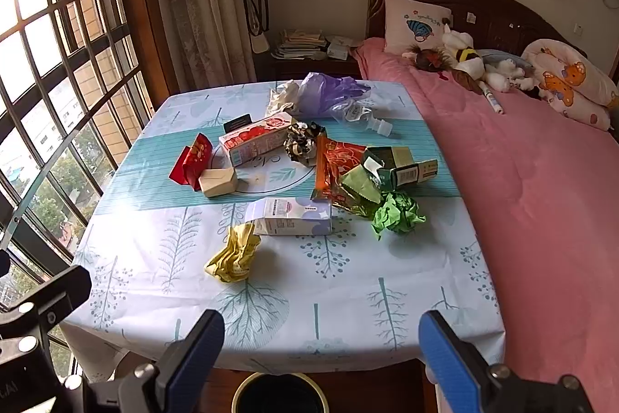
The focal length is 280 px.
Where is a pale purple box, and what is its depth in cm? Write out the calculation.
Pixel: (291, 217)
Edges: (244, 216), (331, 216)
Size in the image = 331 − 244 = 87 px
Actual size ≈ 11.3 cm
Distance = focal length × actual size / size in the image = 280 × 11.3 / 87 = 36.4 cm
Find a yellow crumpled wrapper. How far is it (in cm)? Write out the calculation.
Pixel: (234, 258)
Edges: (220, 281), (254, 228)
Size in the image = √((254 − 220)² + (281 − 228)²) = 63 px
Actual size ≈ 7.5 cm
Distance = focal length × actual size / size in the image = 280 × 7.5 / 63 = 33.3 cm
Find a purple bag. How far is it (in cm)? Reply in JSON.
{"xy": [328, 93], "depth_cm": 47.4}
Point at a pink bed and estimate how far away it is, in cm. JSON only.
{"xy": [549, 205], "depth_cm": 59.7}
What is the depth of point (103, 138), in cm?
64.6
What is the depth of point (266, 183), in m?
0.42
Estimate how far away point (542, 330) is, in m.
0.41
